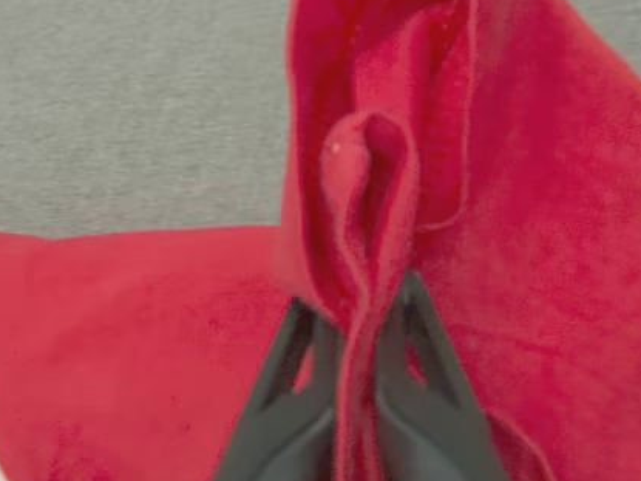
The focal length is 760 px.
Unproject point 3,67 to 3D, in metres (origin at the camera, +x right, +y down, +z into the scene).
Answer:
(-0.133, -0.073, 0.321)

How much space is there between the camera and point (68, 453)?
0.193 m

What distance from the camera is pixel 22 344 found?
0.693ft

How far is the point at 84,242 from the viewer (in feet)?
0.741

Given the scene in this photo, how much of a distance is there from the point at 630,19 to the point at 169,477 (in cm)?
17.7

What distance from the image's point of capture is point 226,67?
10.52 inches

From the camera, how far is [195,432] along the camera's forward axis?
186 millimetres

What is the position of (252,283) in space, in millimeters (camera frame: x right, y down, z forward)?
(-18, 11, 200)

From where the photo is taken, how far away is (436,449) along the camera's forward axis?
2.89 inches

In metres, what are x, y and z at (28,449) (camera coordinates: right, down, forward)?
(-0.075, 0.053, 0.196)

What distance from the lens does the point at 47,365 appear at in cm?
20.5

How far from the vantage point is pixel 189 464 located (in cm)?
18.3

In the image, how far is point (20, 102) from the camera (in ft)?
0.988
